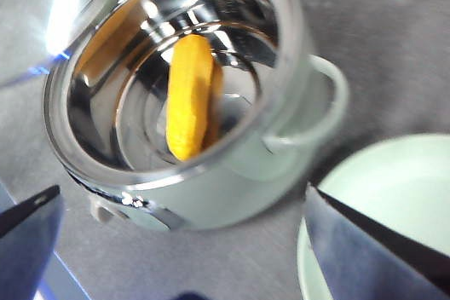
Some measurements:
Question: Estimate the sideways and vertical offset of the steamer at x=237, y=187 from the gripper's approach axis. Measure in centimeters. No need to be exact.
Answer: 4cm to the right, 8cm down

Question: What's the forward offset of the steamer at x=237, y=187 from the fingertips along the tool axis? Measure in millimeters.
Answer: 140mm

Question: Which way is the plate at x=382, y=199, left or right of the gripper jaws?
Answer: right

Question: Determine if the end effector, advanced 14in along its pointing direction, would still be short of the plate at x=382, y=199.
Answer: nope

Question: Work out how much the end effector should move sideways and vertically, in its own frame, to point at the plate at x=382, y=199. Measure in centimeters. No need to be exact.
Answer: 17cm to the right, 11cm down

